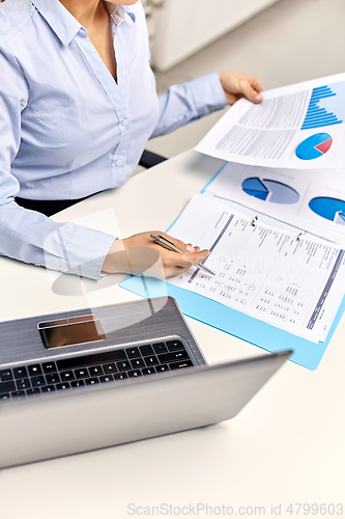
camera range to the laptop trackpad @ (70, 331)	102.1 cm
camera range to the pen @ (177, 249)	117.4 cm
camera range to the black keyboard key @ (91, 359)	97.2 cm
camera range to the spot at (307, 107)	140.8 cm
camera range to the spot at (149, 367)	97.0 cm
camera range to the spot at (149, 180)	138.5 cm
